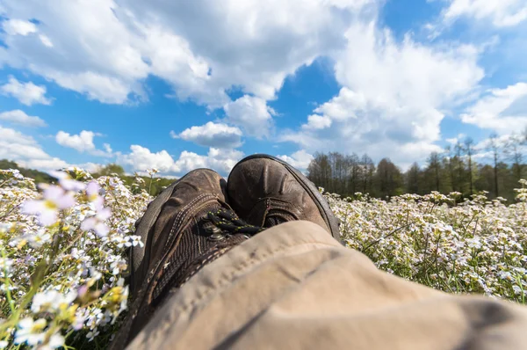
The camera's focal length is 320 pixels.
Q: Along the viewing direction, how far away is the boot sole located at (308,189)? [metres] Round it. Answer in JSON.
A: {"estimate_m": 0.35}
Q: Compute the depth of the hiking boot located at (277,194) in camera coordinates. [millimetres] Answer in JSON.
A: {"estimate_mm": 341}
